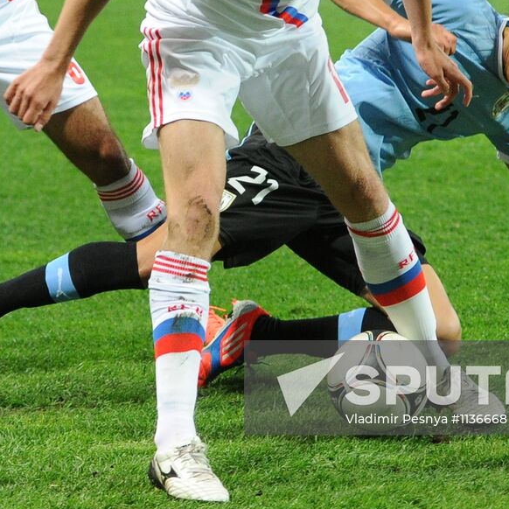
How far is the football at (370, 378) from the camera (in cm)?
775.8
